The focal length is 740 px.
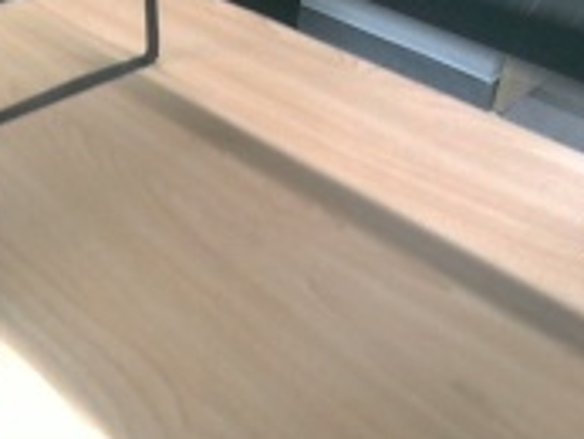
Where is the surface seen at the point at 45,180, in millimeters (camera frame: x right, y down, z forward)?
(-188, -30, 546)

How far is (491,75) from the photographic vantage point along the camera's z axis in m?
2.02

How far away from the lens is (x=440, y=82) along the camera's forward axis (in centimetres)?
211.9

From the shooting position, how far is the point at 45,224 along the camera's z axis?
0.51 meters

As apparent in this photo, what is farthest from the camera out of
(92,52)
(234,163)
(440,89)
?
(440,89)

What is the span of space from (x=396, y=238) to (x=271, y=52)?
310mm

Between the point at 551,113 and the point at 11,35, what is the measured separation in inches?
67.37

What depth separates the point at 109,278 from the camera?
18.55 inches

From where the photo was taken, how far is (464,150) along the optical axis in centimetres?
64.8

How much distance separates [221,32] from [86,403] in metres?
0.51

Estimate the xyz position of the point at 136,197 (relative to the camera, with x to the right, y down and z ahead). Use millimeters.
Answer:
(-117, -17, 544)

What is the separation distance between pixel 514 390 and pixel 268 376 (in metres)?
0.14

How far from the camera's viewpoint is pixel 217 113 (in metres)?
0.65

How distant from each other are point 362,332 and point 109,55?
414 millimetres

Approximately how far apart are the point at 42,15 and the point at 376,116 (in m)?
0.39

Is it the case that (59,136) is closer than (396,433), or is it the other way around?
(396,433)

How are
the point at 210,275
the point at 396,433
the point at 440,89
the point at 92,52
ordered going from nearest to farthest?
the point at 396,433 < the point at 210,275 < the point at 92,52 < the point at 440,89

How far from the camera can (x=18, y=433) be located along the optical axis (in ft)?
1.22

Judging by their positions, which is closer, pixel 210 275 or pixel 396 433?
pixel 396 433

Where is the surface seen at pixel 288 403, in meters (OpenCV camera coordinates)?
(-0.003, 0.101, 0.411)

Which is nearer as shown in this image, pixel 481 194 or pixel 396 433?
pixel 396 433

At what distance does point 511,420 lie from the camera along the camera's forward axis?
16.56 inches

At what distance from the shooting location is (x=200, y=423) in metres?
0.39
